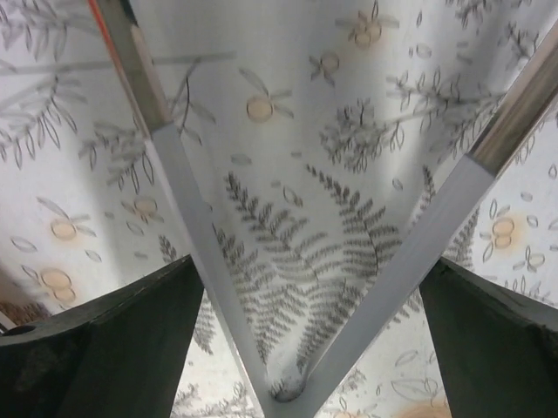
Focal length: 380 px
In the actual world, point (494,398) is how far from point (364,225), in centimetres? approx 7.5 cm
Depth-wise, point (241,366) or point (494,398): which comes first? Point (494,398) is the nearer one.
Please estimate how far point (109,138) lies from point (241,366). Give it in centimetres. roughly 10.9 cm
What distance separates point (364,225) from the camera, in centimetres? Depth: 14.4 cm.
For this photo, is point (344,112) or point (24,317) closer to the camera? Point (344,112).
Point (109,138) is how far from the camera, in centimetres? 13.3 cm from the camera.
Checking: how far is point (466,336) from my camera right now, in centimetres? It's roughly 9.8 cm from the lens.
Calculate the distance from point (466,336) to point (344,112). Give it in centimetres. Close to 7.9 cm.
